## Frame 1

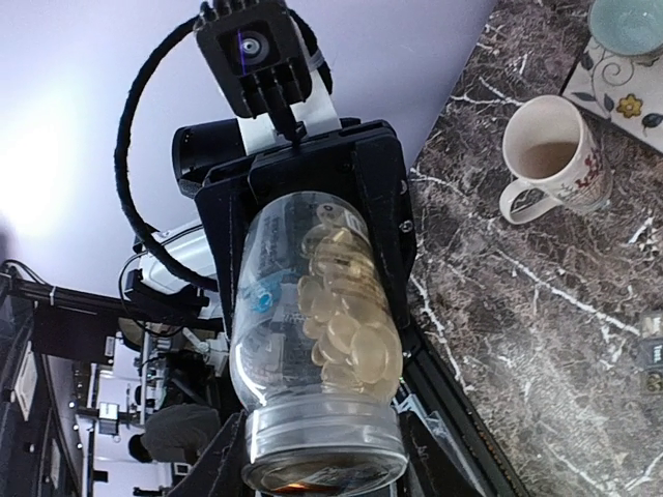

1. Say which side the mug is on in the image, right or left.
right
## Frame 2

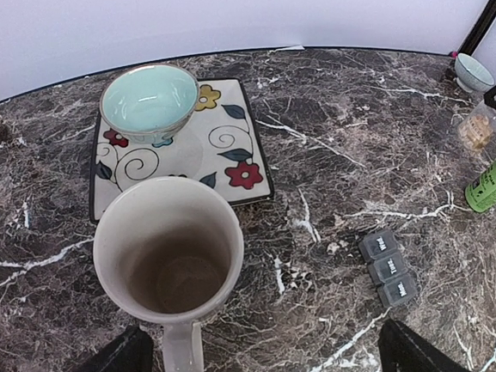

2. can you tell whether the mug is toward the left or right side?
left
